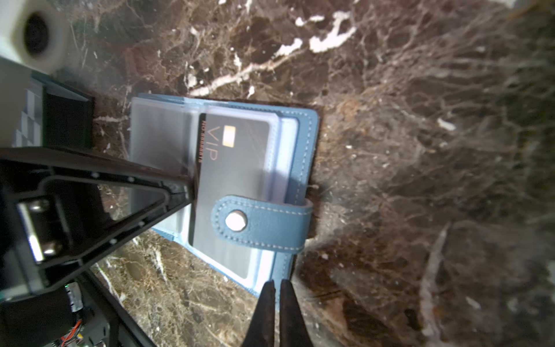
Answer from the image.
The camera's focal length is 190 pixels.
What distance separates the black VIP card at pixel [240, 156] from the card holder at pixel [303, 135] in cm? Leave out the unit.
3.8

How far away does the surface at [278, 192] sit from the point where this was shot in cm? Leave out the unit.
10.1

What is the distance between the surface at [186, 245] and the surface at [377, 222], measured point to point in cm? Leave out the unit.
12.3

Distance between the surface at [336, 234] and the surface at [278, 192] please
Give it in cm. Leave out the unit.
3.5

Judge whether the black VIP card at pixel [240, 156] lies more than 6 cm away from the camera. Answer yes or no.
yes

